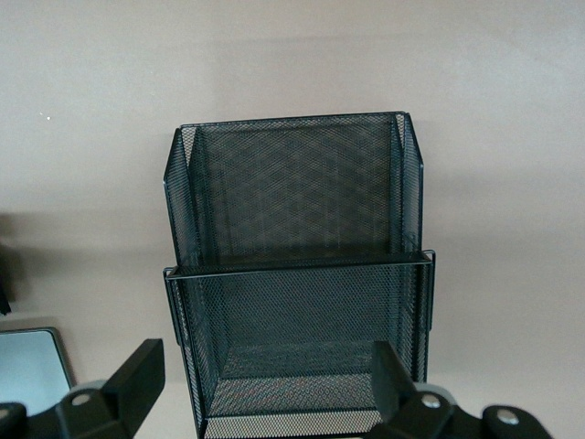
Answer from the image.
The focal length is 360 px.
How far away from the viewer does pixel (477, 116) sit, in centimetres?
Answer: ~43.2 centimetres.
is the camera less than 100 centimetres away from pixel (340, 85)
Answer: Yep.
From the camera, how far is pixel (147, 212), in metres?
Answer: ~0.471 metres.
